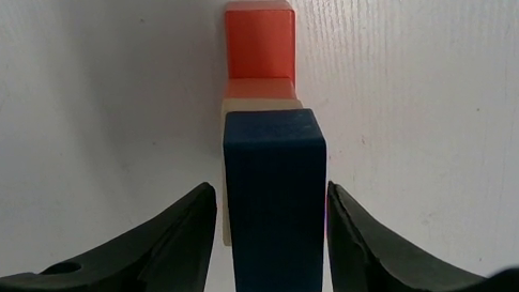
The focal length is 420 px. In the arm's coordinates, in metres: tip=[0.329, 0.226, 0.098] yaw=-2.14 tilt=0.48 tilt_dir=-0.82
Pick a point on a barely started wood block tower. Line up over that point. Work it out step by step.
Barely started wood block tower: pixel (274, 144)
Going straight down, the gripper lands at: (270, 192)
Gap right in the image ≈ 0.000 m
Gap up in the image ≈ 0.026 m
Image right, in the arm's axes = (cos(yaw), sin(yaw)) = (cos(-2.14), sin(-2.14)) = (-0.539, -0.842)
Image up, in the arm's axes = (-sin(yaw), cos(yaw)) = (0.842, -0.539)
Move = gap right · image right + gap up · image up = 0.000 · (-0.539, -0.842) + 0.026 · (0.842, -0.539) = (0.022, -0.014) m
New position = tip + move = (0.329, 0.226) + (0.022, -0.014) = (0.351, 0.212) m
Distance to move = √(0.022² + (-0.014)²) = 0.026 m
Already lined up (within 0.02 m)? 0.026 ≥ 0.02, so no
